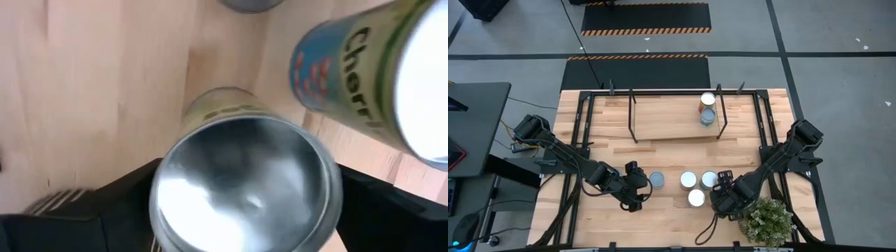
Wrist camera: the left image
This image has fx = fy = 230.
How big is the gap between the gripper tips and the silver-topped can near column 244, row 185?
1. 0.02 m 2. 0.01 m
1

